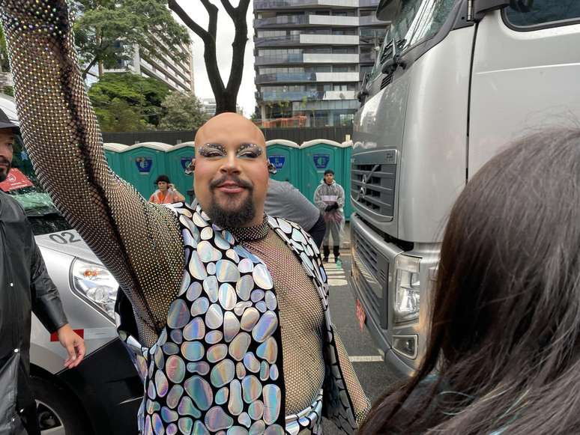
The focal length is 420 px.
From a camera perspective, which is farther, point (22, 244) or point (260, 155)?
point (22, 244)

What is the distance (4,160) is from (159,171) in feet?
29.7

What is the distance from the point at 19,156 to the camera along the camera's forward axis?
9.87 feet

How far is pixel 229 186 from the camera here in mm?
1299

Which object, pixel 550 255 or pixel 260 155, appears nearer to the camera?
pixel 550 255

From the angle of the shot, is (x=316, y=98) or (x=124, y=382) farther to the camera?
(x=316, y=98)

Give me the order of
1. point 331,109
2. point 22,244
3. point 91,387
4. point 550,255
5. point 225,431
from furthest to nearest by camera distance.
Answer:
point 331,109 > point 91,387 > point 22,244 > point 225,431 > point 550,255

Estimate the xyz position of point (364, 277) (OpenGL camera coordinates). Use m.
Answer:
(0.52, -0.42, -2.96)

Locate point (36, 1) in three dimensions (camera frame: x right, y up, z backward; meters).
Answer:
(-0.46, 0.39, -0.77)

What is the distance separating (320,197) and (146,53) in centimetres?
2035

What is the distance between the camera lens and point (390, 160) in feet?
7.76

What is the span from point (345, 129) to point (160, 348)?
15.4 m

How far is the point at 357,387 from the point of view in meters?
1.56

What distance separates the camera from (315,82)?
62.6 meters

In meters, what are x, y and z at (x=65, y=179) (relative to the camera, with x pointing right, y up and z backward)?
(-0.48, 0.08, -0.90)

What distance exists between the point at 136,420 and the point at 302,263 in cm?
135

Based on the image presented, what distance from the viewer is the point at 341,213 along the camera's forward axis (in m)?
7.55

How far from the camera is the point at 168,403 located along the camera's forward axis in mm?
1139

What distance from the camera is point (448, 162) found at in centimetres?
200

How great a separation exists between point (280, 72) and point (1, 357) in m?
66.0

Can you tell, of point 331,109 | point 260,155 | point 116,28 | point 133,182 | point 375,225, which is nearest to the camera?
point 260,155

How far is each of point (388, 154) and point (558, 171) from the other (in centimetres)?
183

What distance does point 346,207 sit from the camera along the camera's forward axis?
10.8 metres
